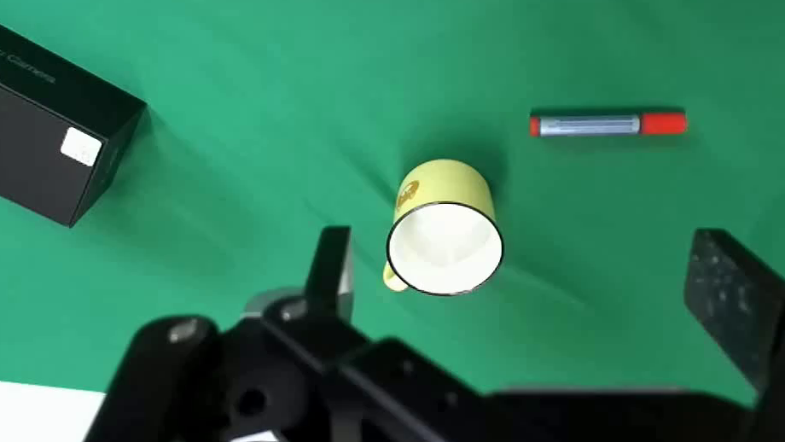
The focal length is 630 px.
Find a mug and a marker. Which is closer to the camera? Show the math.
Mug: pixel (443, 247), depth ≈ 57.8 cm
Marker: pixel (663, 123), depth ≈ 52.5 cm
Comparison: 52.5 < 57.8
Closer: marker
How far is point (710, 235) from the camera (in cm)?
15.1
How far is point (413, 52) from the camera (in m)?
0.516
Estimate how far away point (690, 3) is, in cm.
48.6
